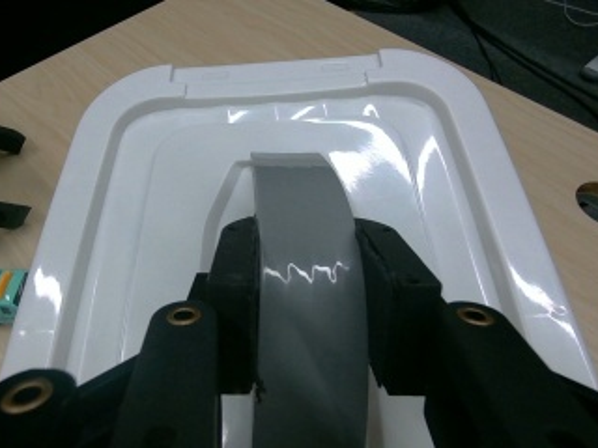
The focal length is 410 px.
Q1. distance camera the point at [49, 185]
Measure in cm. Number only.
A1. 35.5

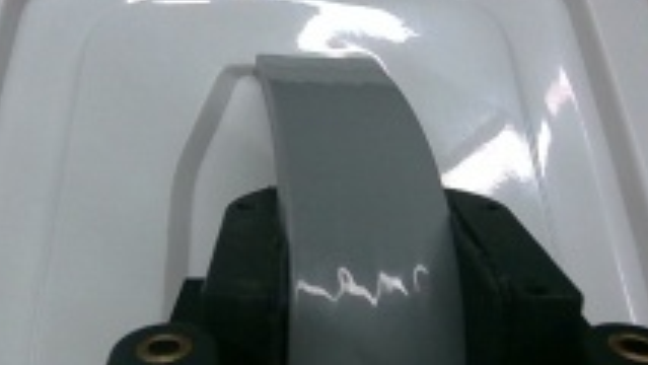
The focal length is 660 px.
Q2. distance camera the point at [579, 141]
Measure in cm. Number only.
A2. 14.0

